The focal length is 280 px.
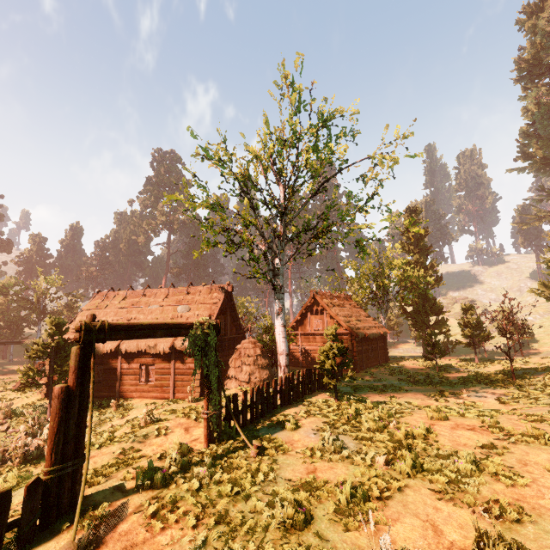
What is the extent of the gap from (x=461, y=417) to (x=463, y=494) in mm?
6127

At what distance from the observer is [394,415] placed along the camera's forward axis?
10.9 m

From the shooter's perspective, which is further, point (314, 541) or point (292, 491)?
point (292, 491)

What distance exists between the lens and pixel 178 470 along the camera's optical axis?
6.70 meters

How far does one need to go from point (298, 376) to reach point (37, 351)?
15564 mm

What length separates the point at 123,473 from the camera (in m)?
6.59

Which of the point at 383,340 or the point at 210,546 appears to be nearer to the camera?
the point at 210,546

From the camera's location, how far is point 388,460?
260 inches

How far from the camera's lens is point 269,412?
11.0 m

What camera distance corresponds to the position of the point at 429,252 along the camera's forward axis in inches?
1703

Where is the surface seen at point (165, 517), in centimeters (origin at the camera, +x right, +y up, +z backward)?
(-197, -436, -493)

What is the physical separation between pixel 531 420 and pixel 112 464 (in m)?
13.1

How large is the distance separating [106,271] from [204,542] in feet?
257

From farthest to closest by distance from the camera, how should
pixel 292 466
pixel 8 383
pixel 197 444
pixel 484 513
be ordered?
pixel 8 383 → pixel 197 444 → pixel 292 466 → pixel 484 513

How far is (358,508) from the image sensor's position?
496 centimetres

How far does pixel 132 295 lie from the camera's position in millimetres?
23391

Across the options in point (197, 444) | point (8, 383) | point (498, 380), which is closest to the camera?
point (197, 444)

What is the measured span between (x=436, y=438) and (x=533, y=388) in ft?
44.0

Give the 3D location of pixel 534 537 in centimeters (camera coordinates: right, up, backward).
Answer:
(395, -401, -420)

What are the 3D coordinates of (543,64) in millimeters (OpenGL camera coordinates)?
(57037, 44626, -58406)

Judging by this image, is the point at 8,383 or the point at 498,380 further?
the point at 8,383

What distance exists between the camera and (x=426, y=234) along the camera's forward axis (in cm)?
4394

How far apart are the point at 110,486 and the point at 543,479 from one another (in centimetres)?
932
